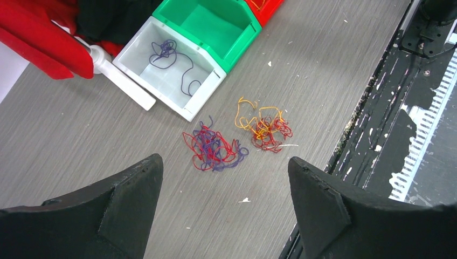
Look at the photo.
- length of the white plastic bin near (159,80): 0.185 meters
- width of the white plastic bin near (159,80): 0.120 meters
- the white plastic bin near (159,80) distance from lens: 0.506 meters
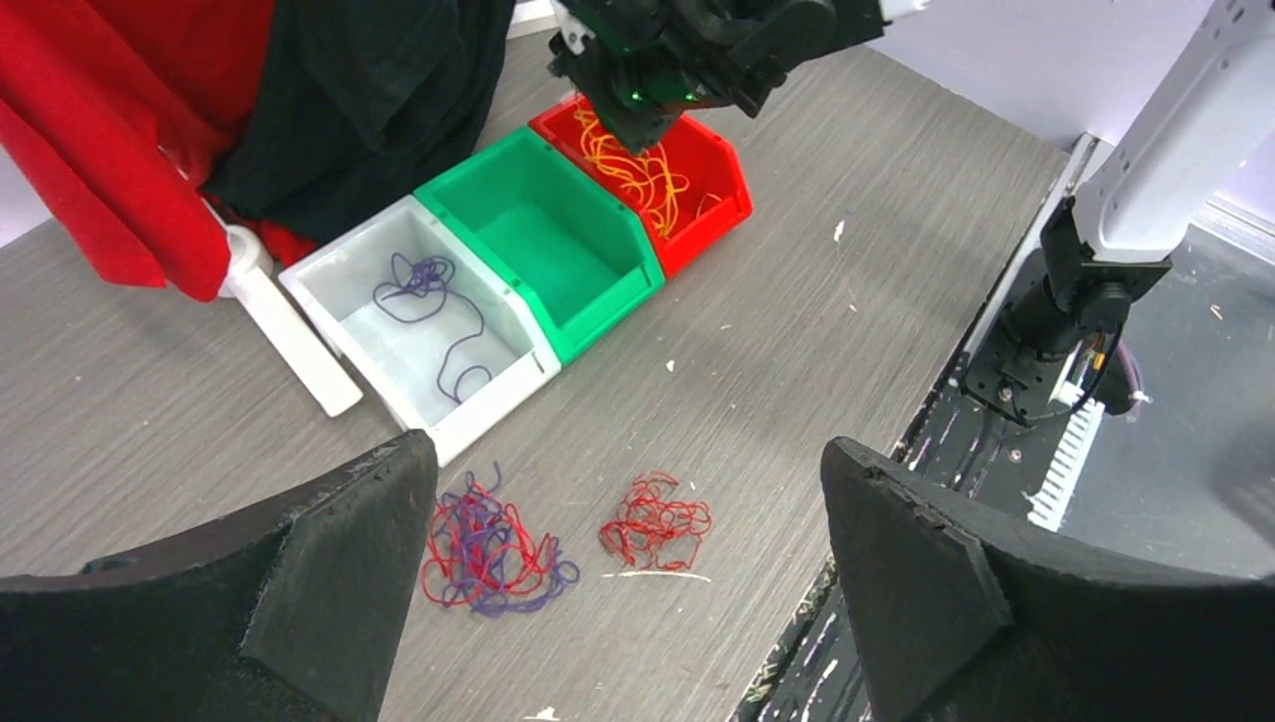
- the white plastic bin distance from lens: 0.539 meters
